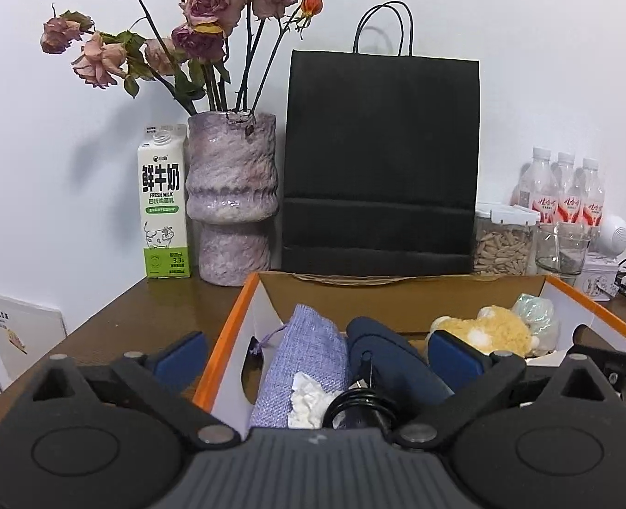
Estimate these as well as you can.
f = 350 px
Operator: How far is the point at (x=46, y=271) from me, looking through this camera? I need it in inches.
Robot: approx. 25.7 in
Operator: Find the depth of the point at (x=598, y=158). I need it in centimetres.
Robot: approx. 48.3 cm
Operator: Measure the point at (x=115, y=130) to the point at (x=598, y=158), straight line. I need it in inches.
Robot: approx. 36.9 in
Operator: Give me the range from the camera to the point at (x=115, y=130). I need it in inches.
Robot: approx. 21.7 in
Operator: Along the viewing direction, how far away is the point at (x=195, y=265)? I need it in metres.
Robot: approx. 0.541 m
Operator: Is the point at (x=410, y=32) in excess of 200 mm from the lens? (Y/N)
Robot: Y
